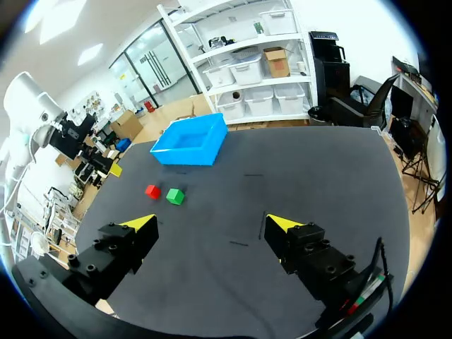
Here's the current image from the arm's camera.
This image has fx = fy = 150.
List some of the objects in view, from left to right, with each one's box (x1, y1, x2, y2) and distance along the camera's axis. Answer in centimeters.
brown cardboard box: [110, 110, 143, 141]; 284.9 cm
blue plastic bin: [116, 138, 131, 153]; 276.2 cm
red cube: [145, 185, 161, 200]; 40.3 cm
blue plastic bin: [150, 113, 227, 165]; 52.9 cm
green cube: [166, 189, 184, 205]; 35.0 cm
white storage bin: [203, 60, 235, 88]; 130.9 cm
white metal shelf: [207, 75, 311, 95]; 101.3 cm
white storage bin: [217, 92, 245, 121]; 153.9 cm
white storage bin: [227, 54, 263, 85]; 109.3 cm
white storage bin: [244, 86, 274, 117]; 133.9 cm
brown cardboard box: [263, 47, 290, 78]; 93.3 cm
white storage bin: [275, 83, 306, 114]; 118.2 cm
black trash can: [308, 106, 333, 126]; 105.4 cm

